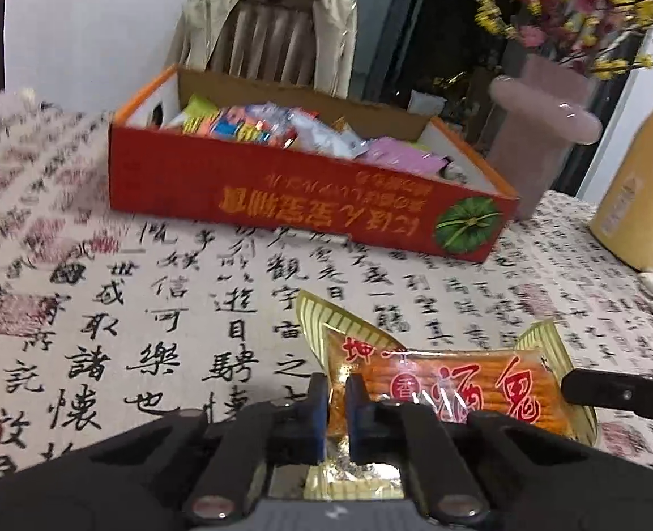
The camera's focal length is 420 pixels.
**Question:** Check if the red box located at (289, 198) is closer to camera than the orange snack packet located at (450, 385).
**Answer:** No

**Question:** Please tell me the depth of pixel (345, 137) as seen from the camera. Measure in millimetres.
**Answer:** 423 mm

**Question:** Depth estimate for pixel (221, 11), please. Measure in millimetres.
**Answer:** 975 mm

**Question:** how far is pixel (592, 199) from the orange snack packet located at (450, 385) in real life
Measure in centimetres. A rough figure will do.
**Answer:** 277 cm

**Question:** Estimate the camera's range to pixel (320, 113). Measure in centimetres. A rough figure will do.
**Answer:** 47 cm

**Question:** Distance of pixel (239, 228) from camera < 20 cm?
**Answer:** No

